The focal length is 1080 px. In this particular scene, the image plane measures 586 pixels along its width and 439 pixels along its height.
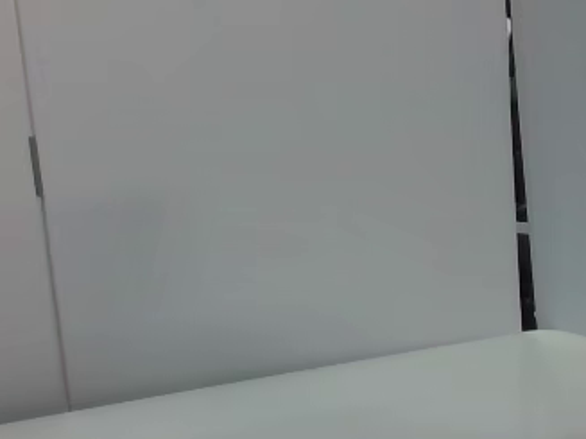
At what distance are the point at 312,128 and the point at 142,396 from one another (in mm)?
253

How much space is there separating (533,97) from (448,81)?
80 millimetres

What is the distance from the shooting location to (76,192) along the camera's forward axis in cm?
82.1

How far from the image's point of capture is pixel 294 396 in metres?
0.805

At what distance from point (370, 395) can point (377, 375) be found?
6.6 centimetres

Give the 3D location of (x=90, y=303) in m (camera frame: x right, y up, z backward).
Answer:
(-0.153, -0.064, -0.831)

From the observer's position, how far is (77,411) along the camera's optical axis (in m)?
0.827

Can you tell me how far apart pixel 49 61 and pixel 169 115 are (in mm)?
94

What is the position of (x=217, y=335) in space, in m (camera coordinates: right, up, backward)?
(-0.060, -0.093, -0.867)

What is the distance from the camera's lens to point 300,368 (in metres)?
0.894

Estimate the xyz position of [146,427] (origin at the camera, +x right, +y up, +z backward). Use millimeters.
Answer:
(-103, -146, -759)

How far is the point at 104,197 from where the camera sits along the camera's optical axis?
2.718ft

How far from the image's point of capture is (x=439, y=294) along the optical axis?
93.3cm

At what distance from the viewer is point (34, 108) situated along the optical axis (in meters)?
0.806

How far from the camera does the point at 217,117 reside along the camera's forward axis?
0.852 m

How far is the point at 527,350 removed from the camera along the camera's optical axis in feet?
2.954

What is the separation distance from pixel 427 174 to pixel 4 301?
14.05 inches

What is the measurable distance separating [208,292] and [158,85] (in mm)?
165
